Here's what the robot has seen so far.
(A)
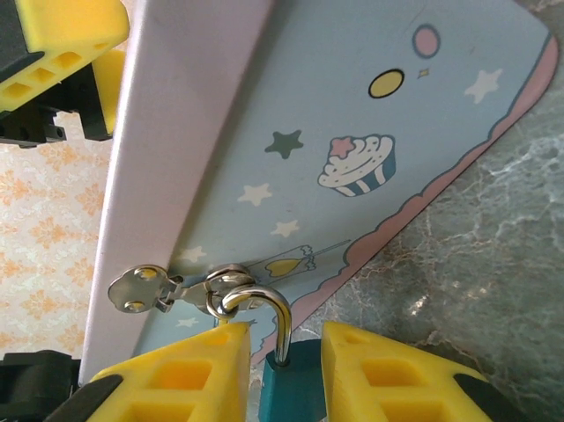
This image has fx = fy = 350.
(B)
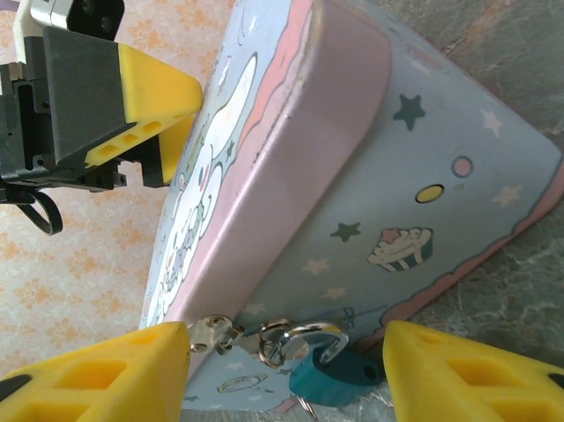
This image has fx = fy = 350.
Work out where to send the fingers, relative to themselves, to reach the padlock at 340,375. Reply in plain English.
About 1.8 cm right, 2.7 cm down and 0.9 cm forward.
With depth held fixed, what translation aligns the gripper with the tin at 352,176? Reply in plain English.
1.3 cm right and 4.8 cm up in the gripper's frame.
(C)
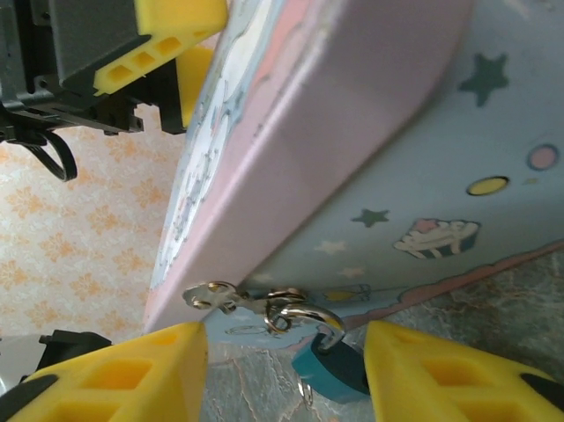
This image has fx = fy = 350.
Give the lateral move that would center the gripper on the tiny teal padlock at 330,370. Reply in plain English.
From here, 1.4 cm right.
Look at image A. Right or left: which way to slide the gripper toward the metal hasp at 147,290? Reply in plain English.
That's left.
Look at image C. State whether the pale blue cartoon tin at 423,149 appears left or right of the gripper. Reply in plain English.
I'd say right.
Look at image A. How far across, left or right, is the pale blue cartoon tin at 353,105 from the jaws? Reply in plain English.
Maybe 1.1 cm right.
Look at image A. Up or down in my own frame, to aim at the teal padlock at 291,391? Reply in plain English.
That's a move down.
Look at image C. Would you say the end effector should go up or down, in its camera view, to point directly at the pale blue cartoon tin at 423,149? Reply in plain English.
Move up in the image.
